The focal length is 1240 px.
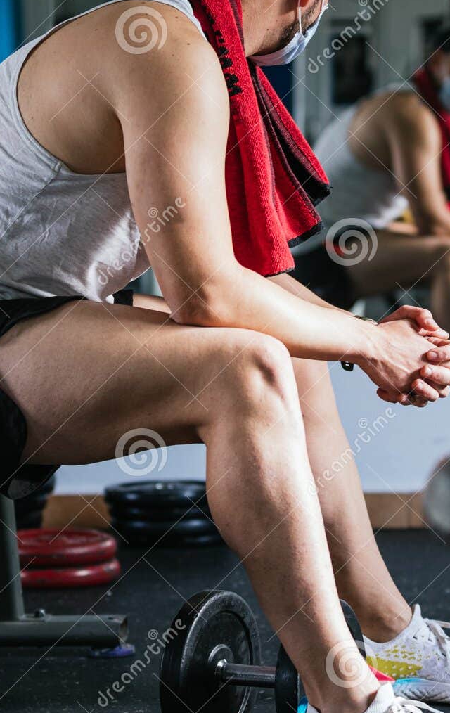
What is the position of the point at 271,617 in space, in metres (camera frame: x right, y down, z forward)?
(0.06, 0.32, 1.53)

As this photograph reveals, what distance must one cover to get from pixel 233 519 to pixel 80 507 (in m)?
1.93

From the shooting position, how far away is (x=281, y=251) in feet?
5.79

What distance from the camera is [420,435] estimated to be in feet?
11.1

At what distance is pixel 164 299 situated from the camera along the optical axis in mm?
1613

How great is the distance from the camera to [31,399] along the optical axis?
1.65 meters

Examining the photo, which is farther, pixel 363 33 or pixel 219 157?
pixel 363 33

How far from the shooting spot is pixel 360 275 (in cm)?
329

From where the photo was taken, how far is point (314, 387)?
185 centimetres

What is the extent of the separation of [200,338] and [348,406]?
6.04 feet

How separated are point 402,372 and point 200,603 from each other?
0.43 metres

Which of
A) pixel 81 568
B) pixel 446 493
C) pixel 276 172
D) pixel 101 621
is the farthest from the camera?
pixel 81 568

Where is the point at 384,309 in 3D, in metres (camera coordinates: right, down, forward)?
(0.42, -0.12, 3.28)

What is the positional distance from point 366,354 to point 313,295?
0.31 m

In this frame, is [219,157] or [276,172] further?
[276,172]

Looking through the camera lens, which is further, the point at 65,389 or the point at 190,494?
the point at 190,494

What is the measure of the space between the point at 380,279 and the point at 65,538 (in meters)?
1.09

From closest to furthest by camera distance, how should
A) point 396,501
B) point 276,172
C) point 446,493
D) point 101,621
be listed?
point 446,493 → point 276,172 → point 101,621 → point 396,501

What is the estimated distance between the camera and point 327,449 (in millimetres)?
1809

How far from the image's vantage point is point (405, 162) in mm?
3259

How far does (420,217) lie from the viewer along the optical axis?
129 inches

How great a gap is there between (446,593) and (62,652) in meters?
0.90

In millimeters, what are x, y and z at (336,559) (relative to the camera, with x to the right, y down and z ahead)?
(162, 295, 1794)
